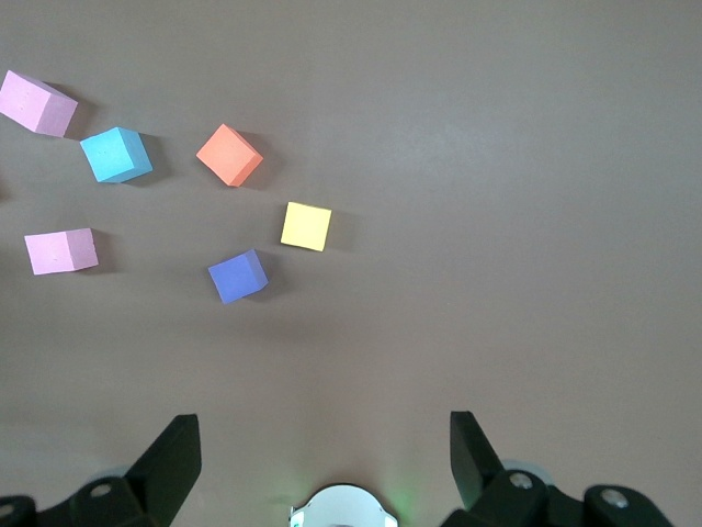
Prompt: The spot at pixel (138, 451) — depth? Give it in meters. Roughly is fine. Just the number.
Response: 0.74

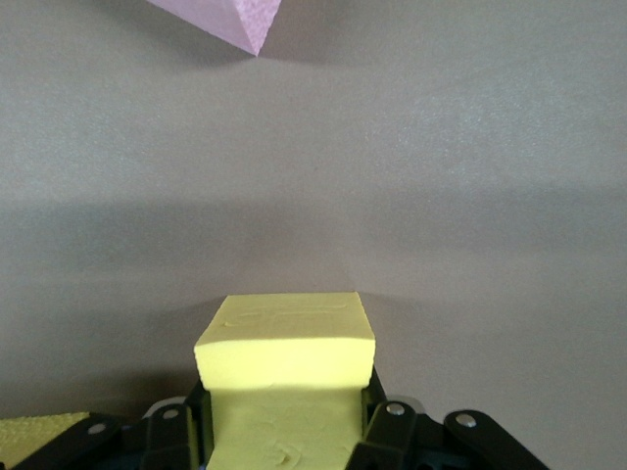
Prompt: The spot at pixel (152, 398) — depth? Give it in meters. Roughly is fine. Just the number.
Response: 0.19

